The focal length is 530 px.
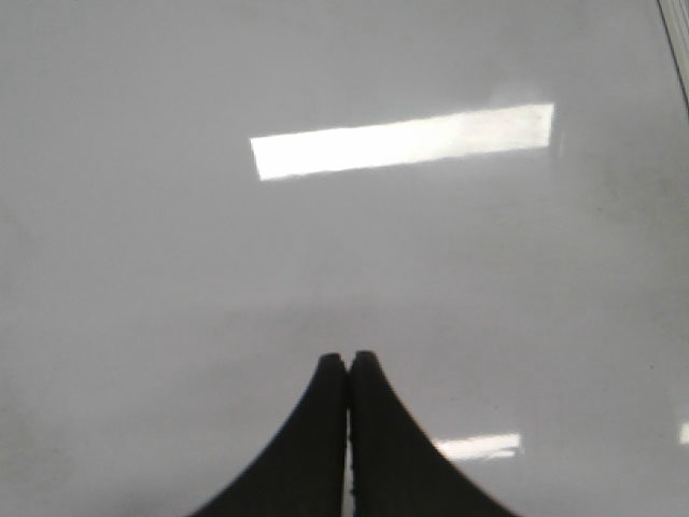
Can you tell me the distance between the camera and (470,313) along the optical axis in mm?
188

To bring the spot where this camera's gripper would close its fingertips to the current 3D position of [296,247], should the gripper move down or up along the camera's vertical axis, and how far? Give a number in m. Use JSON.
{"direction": "up", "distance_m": 0.032}

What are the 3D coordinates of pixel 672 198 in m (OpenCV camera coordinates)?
(0.118, -0.018, 0.194)

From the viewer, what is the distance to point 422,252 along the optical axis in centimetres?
19.5

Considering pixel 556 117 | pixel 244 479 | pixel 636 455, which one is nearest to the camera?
pixel 244 479

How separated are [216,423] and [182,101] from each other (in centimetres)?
12.9

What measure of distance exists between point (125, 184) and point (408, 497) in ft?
0.60

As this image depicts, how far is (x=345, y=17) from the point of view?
8.87 inches

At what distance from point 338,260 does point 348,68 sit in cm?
8.2

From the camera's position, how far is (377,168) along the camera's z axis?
0.20 meters

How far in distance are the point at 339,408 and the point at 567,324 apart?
0.407 feet

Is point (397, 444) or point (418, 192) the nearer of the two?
point (397, 444)

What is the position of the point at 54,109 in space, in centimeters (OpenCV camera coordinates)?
(-12.3, -5.8, 22.3)

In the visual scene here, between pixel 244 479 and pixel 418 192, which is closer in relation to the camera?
pixel 244 479

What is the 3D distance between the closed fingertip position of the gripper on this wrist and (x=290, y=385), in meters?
0.07

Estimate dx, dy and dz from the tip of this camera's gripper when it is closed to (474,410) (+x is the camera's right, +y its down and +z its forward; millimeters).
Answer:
(42, 23, 62)

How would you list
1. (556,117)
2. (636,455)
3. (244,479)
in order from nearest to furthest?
(244,479) < (636,455) < (556,117)

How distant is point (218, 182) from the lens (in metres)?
0.21

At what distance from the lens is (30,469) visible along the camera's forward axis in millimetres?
184

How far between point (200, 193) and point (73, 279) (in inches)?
2.25

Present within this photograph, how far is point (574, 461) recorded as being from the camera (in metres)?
0.17

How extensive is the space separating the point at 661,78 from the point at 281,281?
0.17 meters

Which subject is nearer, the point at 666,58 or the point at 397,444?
the point at 397,444

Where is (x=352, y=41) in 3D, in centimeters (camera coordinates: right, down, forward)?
(0.2, -8.6, 22.2)

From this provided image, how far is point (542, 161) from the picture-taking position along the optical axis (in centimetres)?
20.2

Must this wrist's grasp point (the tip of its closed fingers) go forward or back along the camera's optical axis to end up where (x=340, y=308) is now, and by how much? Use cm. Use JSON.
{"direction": "forward", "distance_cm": 7.4}

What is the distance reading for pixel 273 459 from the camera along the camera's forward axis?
0.245 feet
